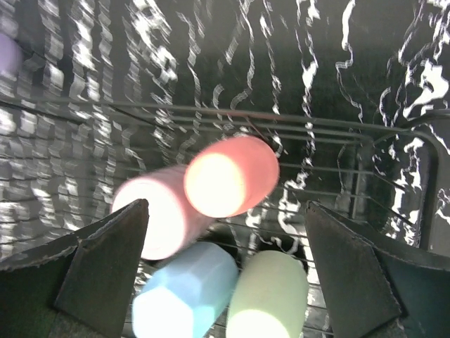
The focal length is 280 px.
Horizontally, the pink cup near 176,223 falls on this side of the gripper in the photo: left
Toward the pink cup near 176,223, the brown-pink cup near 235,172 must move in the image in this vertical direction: down.
